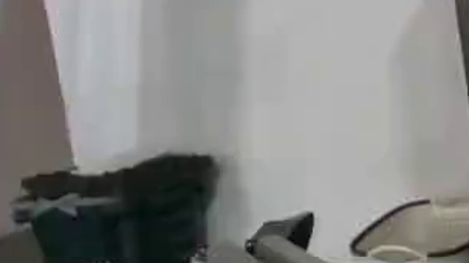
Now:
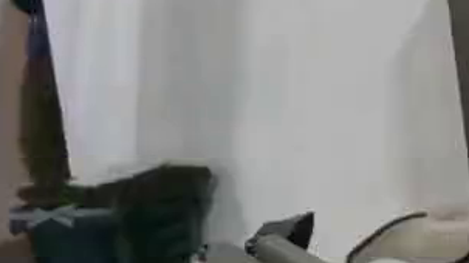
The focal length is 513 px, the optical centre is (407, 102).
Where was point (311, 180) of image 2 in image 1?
[315, 168]
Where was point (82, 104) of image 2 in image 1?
[84, 94]
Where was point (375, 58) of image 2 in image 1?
[377, 44]
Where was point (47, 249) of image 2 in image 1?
[51, 238]
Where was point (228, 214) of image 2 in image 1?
[232, 202]
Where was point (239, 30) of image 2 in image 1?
[240, 18]
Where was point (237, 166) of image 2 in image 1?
[241, 155]
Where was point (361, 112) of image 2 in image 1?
[364, 99]
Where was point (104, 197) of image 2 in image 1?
[107, 186]
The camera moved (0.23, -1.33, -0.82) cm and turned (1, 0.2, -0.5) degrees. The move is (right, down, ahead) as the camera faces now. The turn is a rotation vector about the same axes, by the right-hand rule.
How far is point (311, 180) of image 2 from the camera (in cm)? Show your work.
In image 1: (315, 168)
Lens distortion: small
With the camera's turn undone = (315, 168) rotated by (-1, -0.2, 0.5) degrees = (312, 176)
Disparity in y = 176 - 180 = -4 px, too small to triangulate
Depth by eye ≈ 159.4 cm
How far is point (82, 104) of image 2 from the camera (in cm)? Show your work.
In image 1: (84, 94)
Lens distortion: small
With the camera's turn undone = (84, 94) rotated by (-1, -0.2, 0.5) degrees = (82, 100)
Disparity in y = 100 - 104 = -4 px, too small to triangulate
Depth by eye ≈ 178.7 cm
